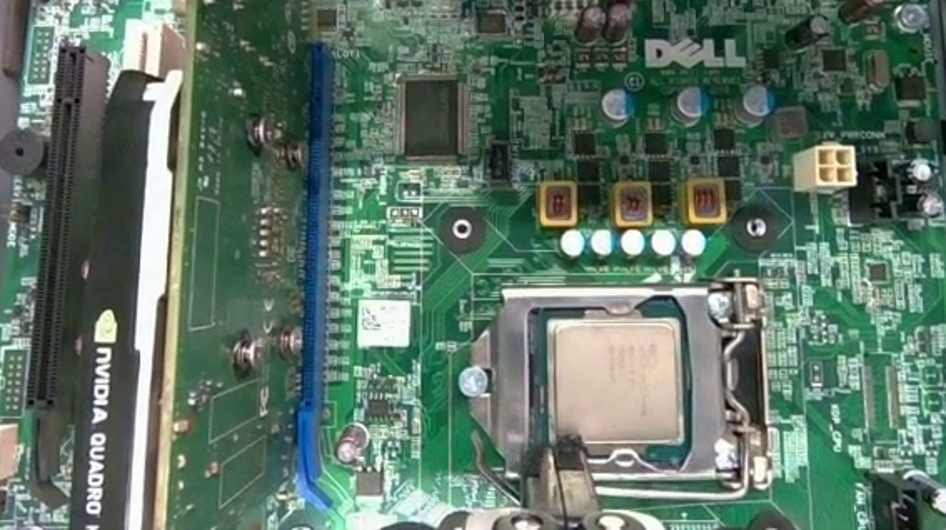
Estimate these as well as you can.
If the arm must grab whichever item is horizontally nearer the left edge of the image, which does it take, the motherboard socket or the graphics card at pixel (112, 282)?
the graphics card

Tap the graphics card at pixel (112, 282) on its left side, camera view. Does the graphics card at pixel (112, 282) end up closer or farther, relative to the cpu?
closer

Which way should a virtual pan shift the view, left or right, so that the cpu drifts toward the edge?
left

